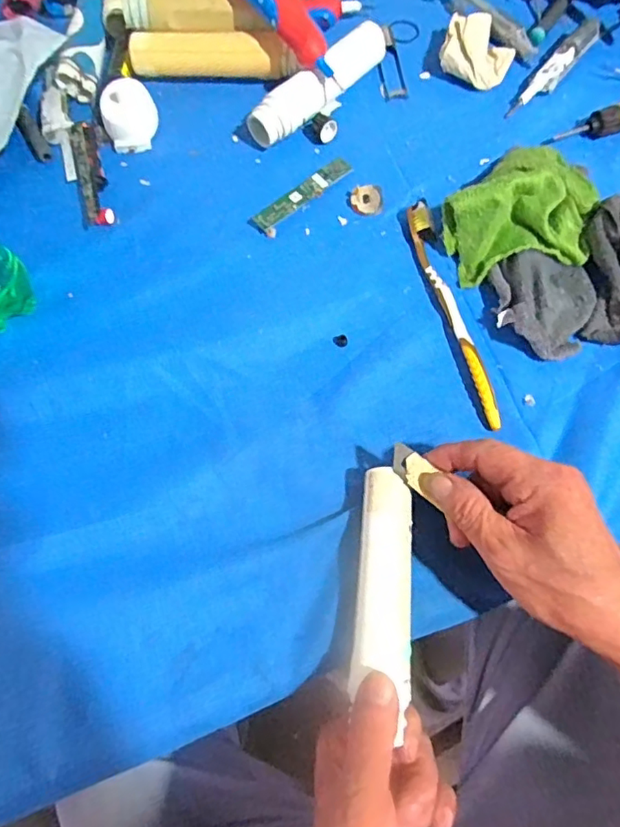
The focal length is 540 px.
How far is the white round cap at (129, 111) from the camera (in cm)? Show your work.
Opposite edges: (127, 77), (127, 154)
True size across the line of sight: about 6.6 cm
Apparent size = 154 - 77 = 77 px
Distance from the camera = focal length * true size / apparent size = 540 * 6.6 / 77 = 46.3 cm
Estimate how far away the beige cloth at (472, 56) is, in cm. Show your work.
Opposite edges: (478, 12), (478, 91)
True size across the line of sight: about 7.0 cm
Apparent size = 91 - 12 = 79 px
Distance from the camera = focal length * true size / apparent size = 540 * 7.0 / 79 = 47.8 cm
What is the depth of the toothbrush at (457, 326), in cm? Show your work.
Opposite edges: (412, 205), (493, 432)
True size across the line of sight: about 17.6 cm
Apparent size = sqrt((493 - 412)^2 + (432 - 205)^2) = 241 px
Distance from the camera = focal length * true size / apparent size = 540 * 17.6 / 241 = 39.4 cm
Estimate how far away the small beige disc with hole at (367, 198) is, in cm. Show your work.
Opposite edges: (348, 200), (382, 200)
True size across the line of sight: about 2.7 cm
Apparent size = 382 - 348 = 34 px
Distance from the camera = focal length * true size / apparent size = 540 * 2.7 / 34 = 42.9 cm
